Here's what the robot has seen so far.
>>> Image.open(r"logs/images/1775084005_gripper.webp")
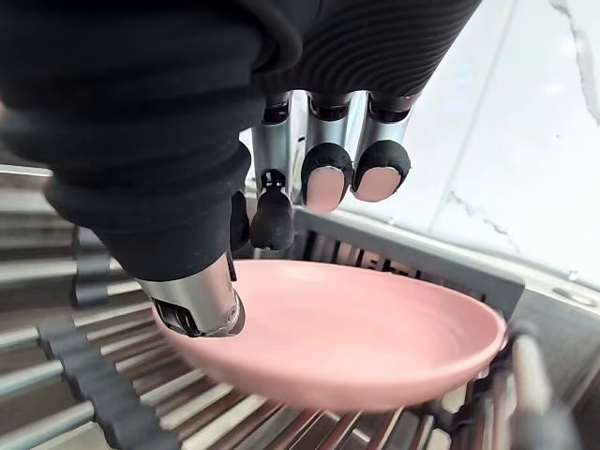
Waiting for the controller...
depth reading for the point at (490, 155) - 34.2 centimeters
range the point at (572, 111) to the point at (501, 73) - 8.8 centimeters
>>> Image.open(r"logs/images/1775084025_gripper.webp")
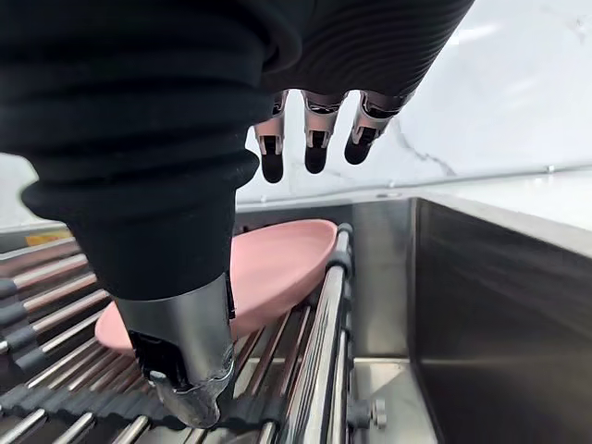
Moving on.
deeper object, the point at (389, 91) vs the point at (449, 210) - The point at (449, 210)
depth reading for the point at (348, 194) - 44.3 centimeters
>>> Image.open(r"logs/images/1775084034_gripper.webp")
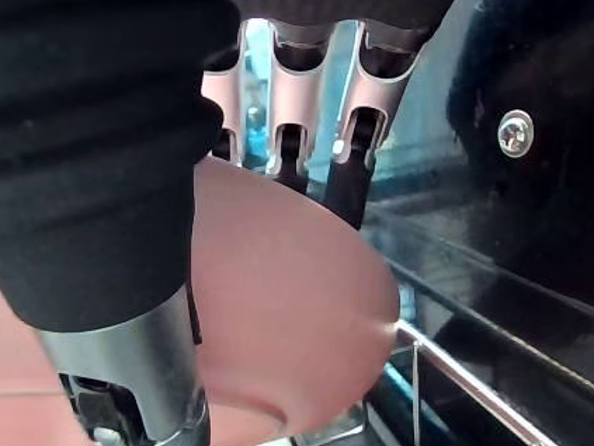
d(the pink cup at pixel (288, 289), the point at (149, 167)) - 6.2 centimeters
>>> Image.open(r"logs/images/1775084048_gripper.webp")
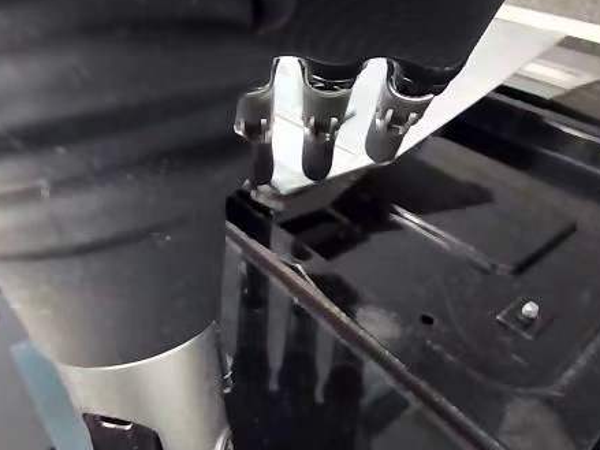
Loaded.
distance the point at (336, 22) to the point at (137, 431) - 7.1 centimeters
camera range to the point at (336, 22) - 6.5 centimeters
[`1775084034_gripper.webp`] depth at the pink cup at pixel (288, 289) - 10.7 centimeters
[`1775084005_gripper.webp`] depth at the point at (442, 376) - 11.0 centimeters
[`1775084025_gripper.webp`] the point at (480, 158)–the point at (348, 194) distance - 19.0 centimeters
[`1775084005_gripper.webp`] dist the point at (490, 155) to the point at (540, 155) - 4.8 centimeters
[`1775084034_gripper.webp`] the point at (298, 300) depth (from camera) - 11.1 centimeters
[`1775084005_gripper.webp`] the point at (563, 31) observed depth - 30.5 centimeters
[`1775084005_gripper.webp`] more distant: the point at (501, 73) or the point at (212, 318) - The point at (501, 73)
